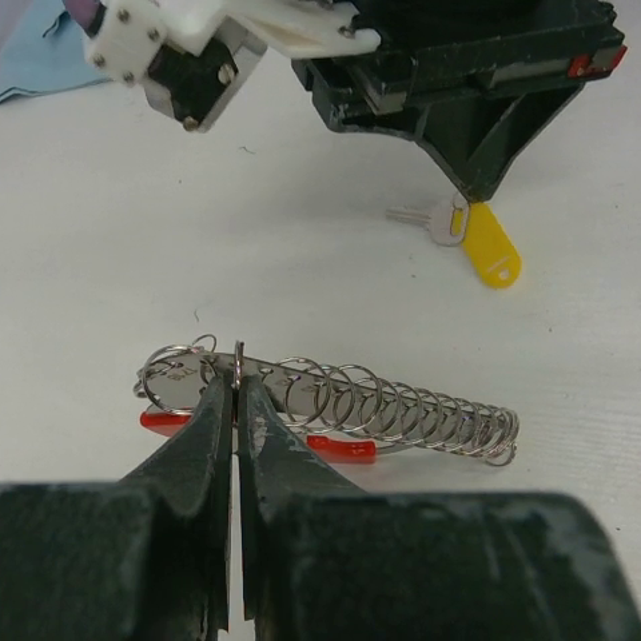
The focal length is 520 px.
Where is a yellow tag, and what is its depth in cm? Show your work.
Position in the image: (490, 250)
Opposite edges: (469, 214), (510, 284)
Apparent size = √((510 − 469)² + (284 − 214)²) = 81 px
Physical size ≈ 4.2 cm
Depth = focal length × physical size / apparent size = 520 × 4.2 / 81 = 27.0 cm
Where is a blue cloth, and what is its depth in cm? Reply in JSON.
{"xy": [42, 60], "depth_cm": 56.6}
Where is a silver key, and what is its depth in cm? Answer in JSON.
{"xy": [437, 219], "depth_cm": 29.1}
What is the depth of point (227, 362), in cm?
15.2
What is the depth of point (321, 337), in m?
0.292
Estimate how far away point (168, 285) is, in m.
0.362
